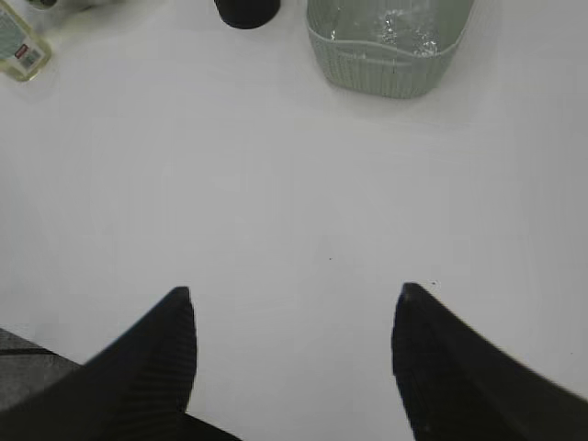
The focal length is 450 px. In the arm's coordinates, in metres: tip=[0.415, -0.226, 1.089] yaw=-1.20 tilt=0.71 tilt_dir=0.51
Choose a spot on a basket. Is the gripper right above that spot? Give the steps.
Basket: pixel (386, 74)
Where the gripper would land: (326, 321)
Error right in the image ≈ 0.066 m
Error up in the image ≈ 0.230 m
Image right, in the arm's axes = (cos(yaw), sin(yaw)) = (cos(-1.20), sin(-1.20)) = (0.362, -0.932)
Image up, in the arm's axes = (-sin(yaw), cos(yaw)) = (0.932, 0.362)
Move = error right × image right + error up × image up = 0.066 × (0.362, -0.932) + 0.230 × (0.932, 0.362) = (0.238, 0.022) m
Goal = tip + move = (0.415, -0.226) + (0.238, 0.022) = (0.653, -0.204) m
Distance to move = √(0.238² + 0.022²) = 0.239 m
Lined up (within 0.02 m)? 0.239 ≥ 0.02, so no
